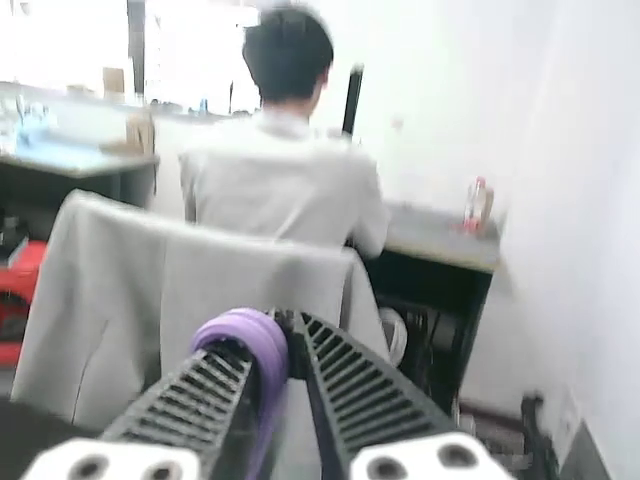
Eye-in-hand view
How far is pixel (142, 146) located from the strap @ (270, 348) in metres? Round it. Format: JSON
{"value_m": 2.4}
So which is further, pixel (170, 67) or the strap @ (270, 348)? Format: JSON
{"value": "pixel (170, 67)"}
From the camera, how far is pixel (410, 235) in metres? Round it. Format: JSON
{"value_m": 1.6}
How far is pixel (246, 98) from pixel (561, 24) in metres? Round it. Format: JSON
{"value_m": 1.3}
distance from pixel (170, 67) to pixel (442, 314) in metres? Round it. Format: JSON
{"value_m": 1.7}
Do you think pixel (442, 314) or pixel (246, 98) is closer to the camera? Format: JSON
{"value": "pixel (442, 314)"}
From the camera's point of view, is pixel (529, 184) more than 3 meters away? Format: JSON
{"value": false}
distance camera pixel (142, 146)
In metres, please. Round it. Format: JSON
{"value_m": 2.3}
